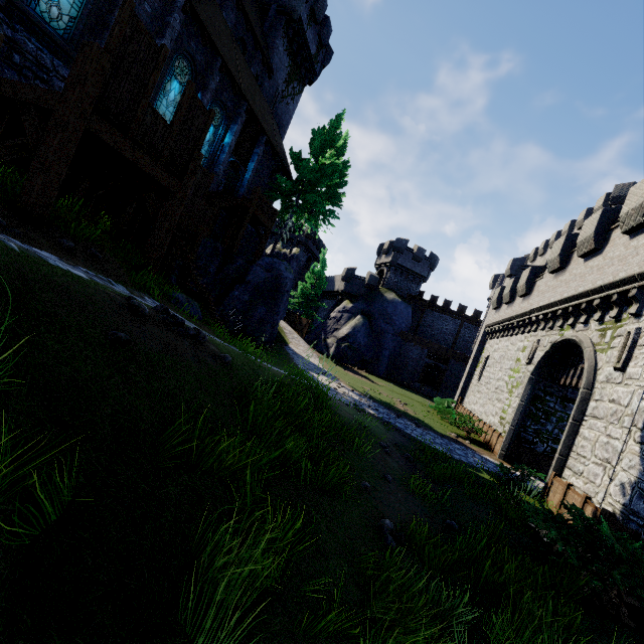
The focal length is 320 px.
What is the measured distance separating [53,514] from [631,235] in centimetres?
1701

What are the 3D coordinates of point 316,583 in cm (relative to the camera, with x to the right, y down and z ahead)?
(-5, 246, 303)

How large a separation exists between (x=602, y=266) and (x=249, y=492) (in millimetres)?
16170

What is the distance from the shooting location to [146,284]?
7781mm

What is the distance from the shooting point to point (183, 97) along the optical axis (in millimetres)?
7840

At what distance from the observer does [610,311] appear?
485 inches

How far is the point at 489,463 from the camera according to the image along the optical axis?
1448cm

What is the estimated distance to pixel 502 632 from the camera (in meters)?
4.09

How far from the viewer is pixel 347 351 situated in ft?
117

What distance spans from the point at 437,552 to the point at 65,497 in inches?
208

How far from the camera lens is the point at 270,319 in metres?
23.4

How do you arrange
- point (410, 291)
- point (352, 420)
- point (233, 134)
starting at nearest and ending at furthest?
point (352, 420), point (233, 134), point (410, 291)

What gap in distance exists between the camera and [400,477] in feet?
26.0

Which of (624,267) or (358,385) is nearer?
(624,267)

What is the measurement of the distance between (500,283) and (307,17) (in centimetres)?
3361

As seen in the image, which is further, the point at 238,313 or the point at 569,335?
the point at 238,313

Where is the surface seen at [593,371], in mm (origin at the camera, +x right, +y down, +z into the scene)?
(9889, 1816, 11742)

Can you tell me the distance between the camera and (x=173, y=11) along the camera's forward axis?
1366 centimetres

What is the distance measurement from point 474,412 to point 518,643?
71.8ft

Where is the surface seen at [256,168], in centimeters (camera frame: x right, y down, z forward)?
(-465, -1082, 2270)

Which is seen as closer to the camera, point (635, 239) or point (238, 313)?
point (635, 239)

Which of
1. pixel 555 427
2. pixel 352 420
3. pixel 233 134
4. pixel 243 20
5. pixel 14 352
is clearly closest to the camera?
pixel 14 352

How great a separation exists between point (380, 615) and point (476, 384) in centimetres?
2620
